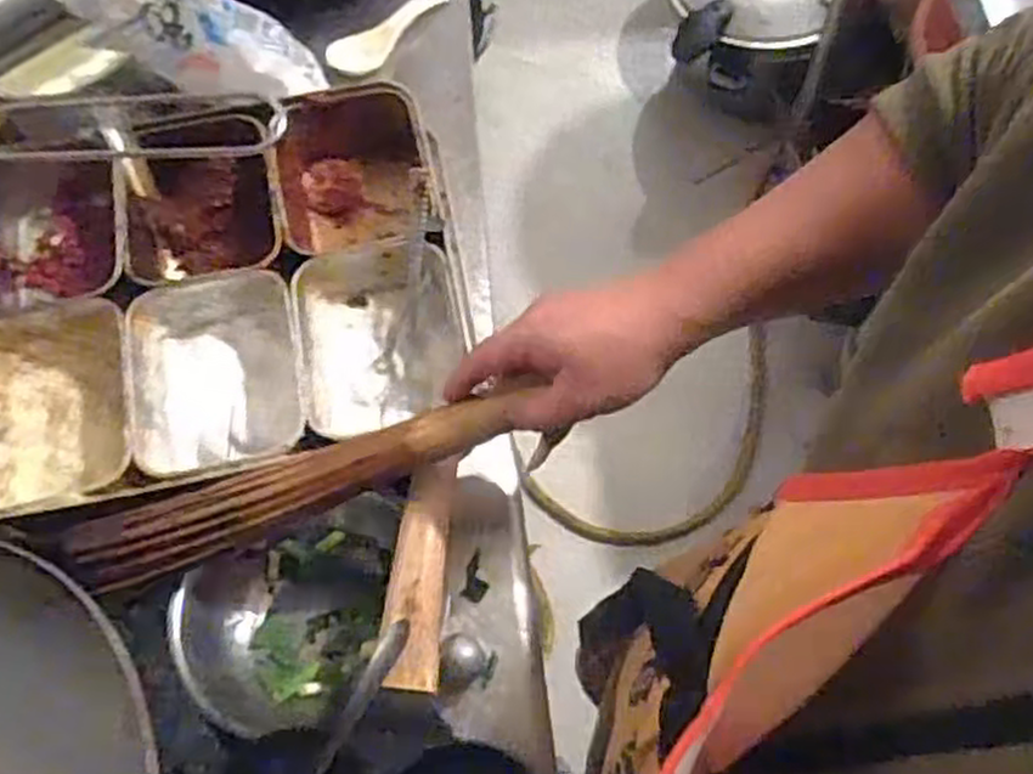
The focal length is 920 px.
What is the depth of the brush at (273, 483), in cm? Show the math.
Edges: (60, 557), (547, 396)
True span across the view ≈ 30.1 cm
Span in the image = √((547 - 60)² + (557 - 396)²) = 513 px
Depth = focal length · true span / span in the image = 920 · 30.1 / 513 = 54.0 cm
